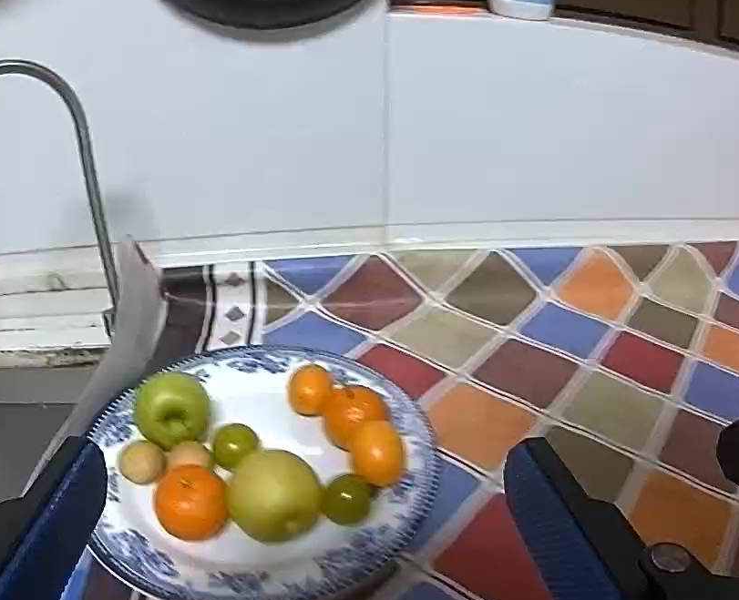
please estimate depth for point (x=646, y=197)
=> Around 530 mm.
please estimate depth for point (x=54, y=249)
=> Around 458 mm.
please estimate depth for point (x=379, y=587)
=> Around 256 mm.
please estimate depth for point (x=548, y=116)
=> Around 473 mm.
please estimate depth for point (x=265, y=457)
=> Around 273 mm.
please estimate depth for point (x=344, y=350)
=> Around 437 mm.
